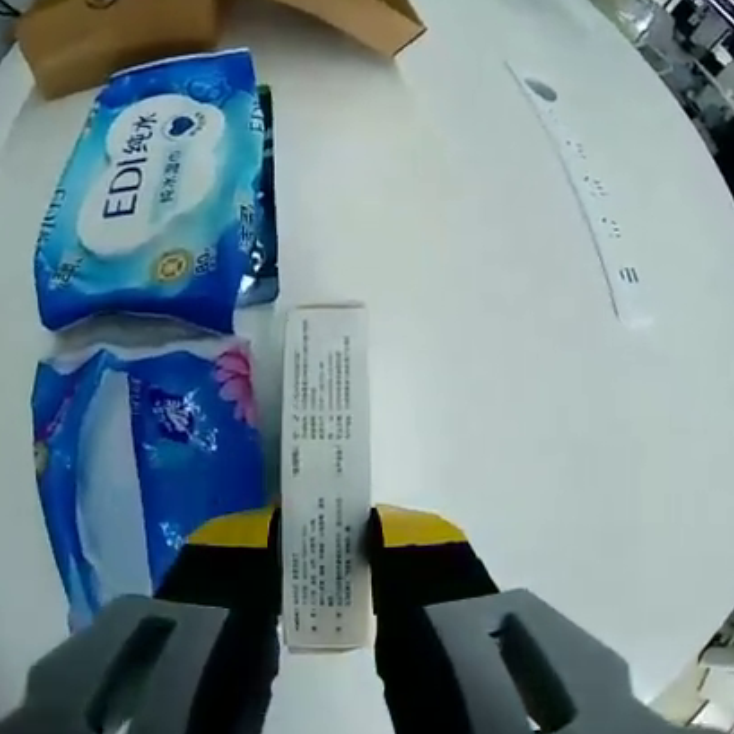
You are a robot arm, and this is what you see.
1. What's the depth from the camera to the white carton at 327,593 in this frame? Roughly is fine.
It's 9 centimetres away.
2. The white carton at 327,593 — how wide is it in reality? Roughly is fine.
Best guess: 3 centimetres.
